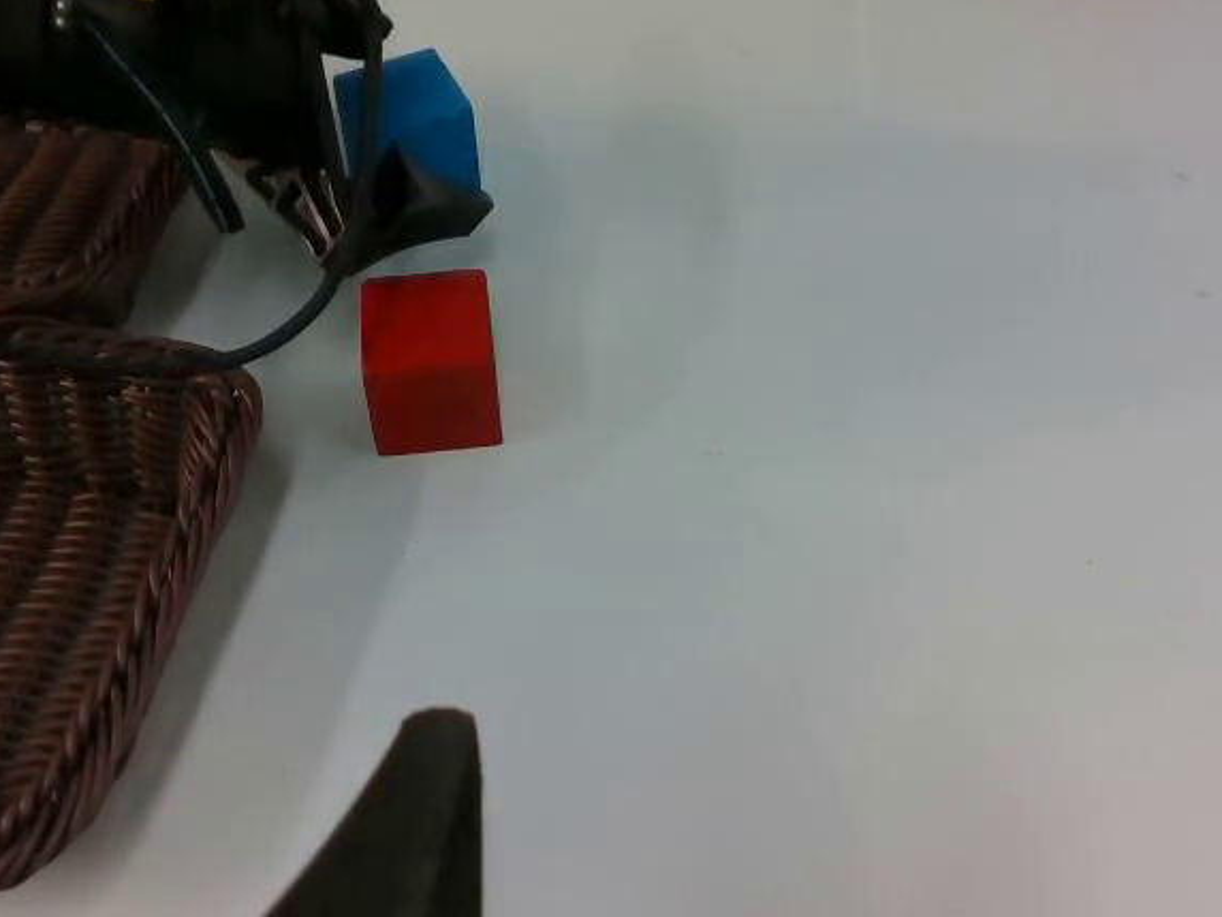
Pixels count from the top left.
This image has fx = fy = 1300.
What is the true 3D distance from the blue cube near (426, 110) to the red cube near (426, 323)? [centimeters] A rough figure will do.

around 13 centimeters

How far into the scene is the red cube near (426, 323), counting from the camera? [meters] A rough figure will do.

around 0.47 meters

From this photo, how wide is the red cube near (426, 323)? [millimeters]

around 46 millimeters

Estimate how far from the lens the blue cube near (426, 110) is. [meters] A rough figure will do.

around 0.55 meters

